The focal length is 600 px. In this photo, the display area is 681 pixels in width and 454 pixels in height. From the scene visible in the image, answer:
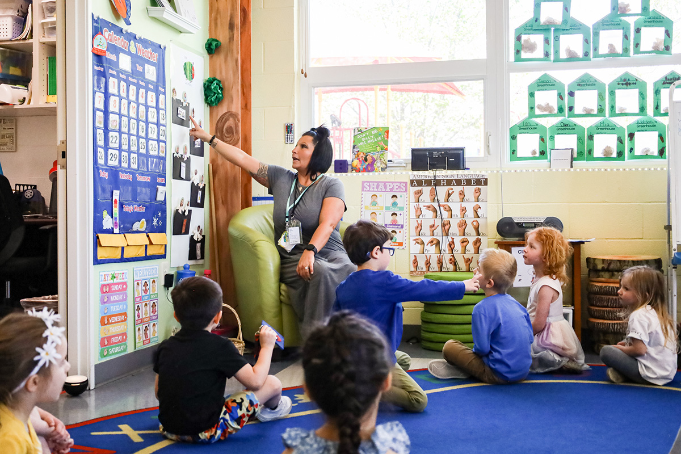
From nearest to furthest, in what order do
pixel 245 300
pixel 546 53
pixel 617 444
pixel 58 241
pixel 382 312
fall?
1. pixel 617 444
2. pixel 382 312
3. pixel 58 241
4. pixel 245 300
5. pixel 546 53

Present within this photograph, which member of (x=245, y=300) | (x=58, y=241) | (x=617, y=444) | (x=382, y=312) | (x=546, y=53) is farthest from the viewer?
(x=546, y=53)

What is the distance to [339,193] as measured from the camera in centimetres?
343

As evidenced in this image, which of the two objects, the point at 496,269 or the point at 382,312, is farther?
the point at 496,269

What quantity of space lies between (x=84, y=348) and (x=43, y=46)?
200 cm

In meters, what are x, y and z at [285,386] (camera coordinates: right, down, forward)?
(-0.25, 0.73, 2.77)

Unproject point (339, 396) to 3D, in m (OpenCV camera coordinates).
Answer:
(0.00, 0.28, 0.99)

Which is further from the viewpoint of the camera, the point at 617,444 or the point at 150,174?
the point at 150,174

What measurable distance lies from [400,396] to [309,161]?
5.31 ft

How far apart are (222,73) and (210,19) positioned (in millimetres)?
389

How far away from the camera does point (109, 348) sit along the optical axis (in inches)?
114

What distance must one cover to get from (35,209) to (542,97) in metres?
3.52

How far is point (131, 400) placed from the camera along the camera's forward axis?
2.56m

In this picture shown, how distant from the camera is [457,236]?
409cm

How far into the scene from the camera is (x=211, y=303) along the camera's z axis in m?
1.92

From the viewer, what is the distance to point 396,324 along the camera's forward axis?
2387mm

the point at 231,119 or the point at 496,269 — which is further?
the point at 231,119

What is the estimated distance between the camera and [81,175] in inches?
107

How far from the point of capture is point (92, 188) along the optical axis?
2.76 m

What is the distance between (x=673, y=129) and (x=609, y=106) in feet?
2.33

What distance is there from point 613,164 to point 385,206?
1546 mm

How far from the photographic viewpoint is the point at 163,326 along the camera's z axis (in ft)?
11.2

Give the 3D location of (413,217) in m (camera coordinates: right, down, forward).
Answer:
(0.50, -0.06, 4.14)
